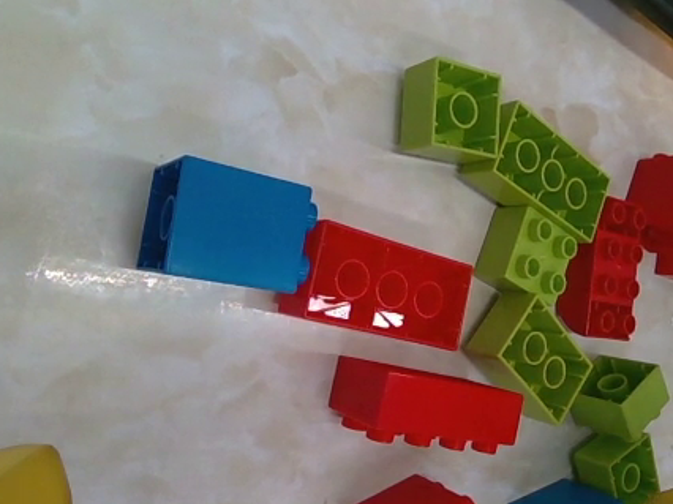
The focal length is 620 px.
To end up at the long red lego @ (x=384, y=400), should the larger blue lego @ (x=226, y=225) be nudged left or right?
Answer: Right.
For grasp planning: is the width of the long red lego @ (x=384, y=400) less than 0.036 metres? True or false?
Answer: True.
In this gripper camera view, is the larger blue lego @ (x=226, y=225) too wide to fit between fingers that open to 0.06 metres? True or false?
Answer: False.
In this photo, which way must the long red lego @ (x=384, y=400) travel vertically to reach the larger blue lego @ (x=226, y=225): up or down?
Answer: Up.
